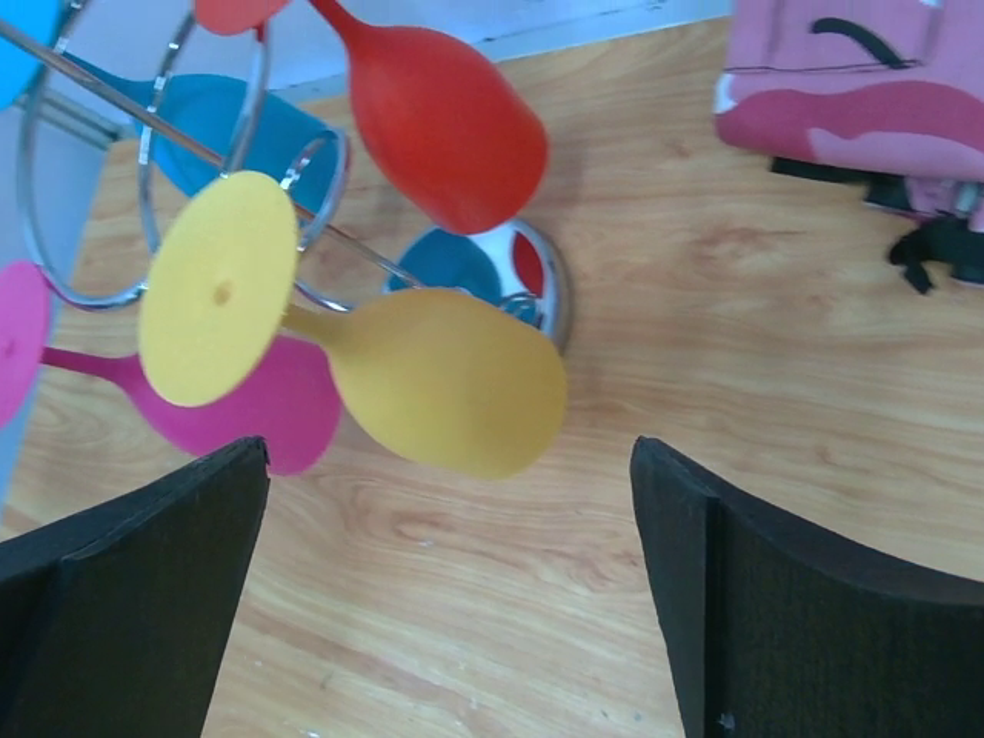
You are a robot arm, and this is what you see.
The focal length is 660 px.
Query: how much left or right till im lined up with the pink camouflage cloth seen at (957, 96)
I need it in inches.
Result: right 8.1
